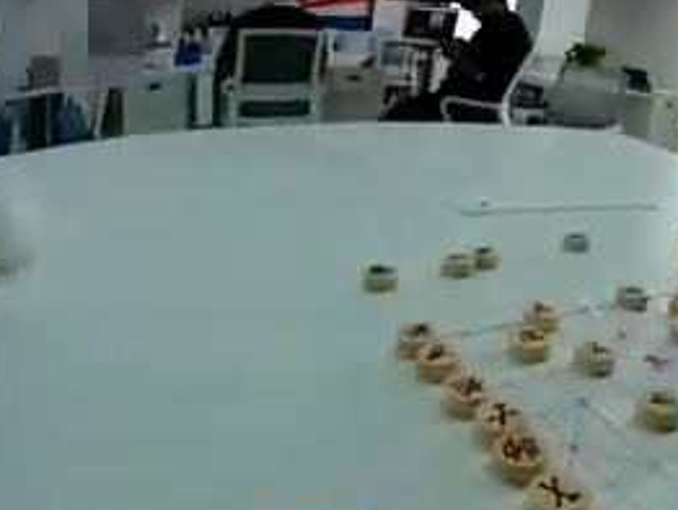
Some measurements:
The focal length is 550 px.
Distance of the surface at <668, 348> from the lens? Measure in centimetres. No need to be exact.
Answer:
About 32 cm from the camera.
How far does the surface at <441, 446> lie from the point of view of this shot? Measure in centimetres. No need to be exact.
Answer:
Looks like 25 cm.
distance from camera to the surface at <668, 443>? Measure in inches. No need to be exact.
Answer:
Close to 9 in.
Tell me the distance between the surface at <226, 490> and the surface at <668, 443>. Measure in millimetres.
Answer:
About 225 mm.
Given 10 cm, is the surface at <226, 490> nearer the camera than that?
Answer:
No
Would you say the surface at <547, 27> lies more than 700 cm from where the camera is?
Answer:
No
